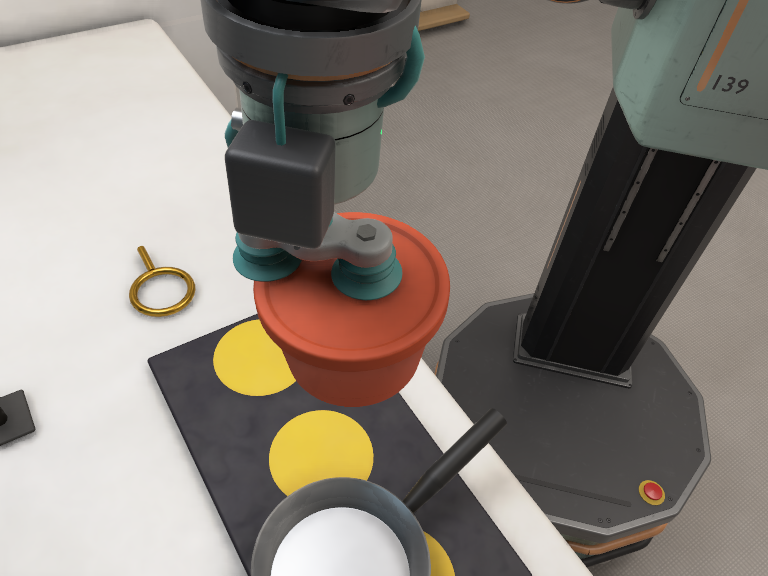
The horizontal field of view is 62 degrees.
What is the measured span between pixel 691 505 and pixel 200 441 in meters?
1.23

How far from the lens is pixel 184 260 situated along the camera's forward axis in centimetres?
81.8

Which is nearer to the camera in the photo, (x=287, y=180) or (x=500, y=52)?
(x=287, y=180)

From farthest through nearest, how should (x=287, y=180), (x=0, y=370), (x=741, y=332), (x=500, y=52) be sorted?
(x=500, y=52) > (x=741, y=332) > (x=0, y=370) > (x=287, y=180)

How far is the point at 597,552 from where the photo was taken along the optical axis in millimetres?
1180

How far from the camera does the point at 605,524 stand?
1.13 m

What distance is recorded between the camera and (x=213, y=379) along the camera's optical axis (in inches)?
27.18

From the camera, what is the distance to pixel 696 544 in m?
1.38

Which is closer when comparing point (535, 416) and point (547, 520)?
point (547, 520)

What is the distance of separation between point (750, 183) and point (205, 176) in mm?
2046

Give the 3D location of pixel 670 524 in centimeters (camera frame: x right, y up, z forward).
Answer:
(62.9, -51.9, 140.4)

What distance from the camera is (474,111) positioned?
2423mm

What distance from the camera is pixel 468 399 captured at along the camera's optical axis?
1280 mm

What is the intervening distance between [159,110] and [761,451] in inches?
60.25

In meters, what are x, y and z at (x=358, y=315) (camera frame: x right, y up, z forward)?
(-0.011, -0.012, 0.282)

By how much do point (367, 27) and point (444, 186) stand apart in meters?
1.96

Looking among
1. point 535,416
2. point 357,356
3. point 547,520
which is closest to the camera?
point 357,356

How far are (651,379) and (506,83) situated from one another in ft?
5.24

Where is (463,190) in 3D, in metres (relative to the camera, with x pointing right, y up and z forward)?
(0.262, 0.322, 2.109)

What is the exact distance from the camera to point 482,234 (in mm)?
1976

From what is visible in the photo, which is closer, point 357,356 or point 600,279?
point 357,356

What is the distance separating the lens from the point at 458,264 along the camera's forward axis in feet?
6.18

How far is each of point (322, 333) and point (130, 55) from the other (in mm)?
1045
